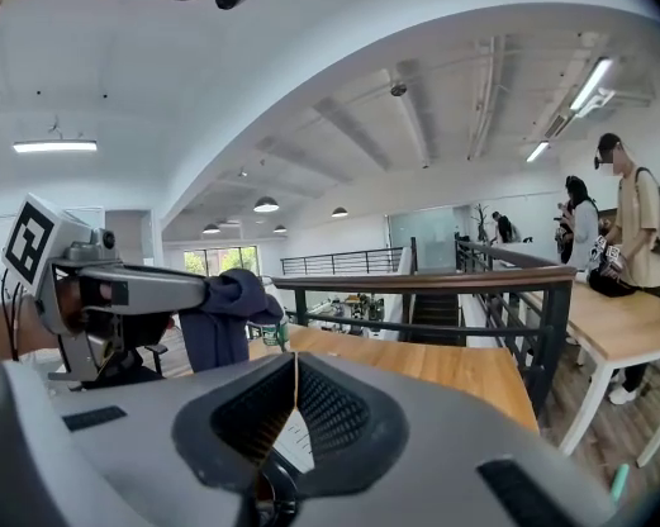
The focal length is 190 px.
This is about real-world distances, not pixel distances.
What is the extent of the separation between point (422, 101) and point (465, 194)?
10.179 ft

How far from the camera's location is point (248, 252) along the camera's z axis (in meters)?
6.470

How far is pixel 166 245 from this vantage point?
429.7 cm

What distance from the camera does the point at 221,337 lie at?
152 mm

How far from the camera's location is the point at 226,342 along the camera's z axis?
0.155 metres

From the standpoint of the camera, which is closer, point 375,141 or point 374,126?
point 374,126

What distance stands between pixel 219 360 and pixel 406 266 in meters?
5.180

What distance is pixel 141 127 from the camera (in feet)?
5.615

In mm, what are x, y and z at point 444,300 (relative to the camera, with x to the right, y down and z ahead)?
(2985, 971, 4690)

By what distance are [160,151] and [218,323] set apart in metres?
4.399

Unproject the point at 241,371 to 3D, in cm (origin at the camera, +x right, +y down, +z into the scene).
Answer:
(-3.9, 5.0, 7.5)

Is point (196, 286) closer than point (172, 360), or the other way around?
point (196, 286)

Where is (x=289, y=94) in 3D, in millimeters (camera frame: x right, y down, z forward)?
(-212, -1030, 903)

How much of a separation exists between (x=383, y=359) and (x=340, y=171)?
215.29 inches

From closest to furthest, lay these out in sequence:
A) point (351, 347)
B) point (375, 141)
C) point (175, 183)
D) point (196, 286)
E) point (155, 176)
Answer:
1. point (196, 286)
2. point (351, 347)
3. point (175, 183)
4. point (155, 176)
5. point (375, 141)

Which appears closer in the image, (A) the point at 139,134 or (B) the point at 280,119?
(B) the point at 280,119

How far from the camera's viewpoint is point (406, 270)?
15.937 ft

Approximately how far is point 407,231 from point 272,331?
6077mm

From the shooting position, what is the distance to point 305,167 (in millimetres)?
4584

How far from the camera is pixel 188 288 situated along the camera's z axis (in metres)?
0.130

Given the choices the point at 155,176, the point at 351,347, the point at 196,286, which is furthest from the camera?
the point at 155,176

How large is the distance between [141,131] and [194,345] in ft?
13.007

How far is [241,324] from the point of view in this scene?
0.163 meters
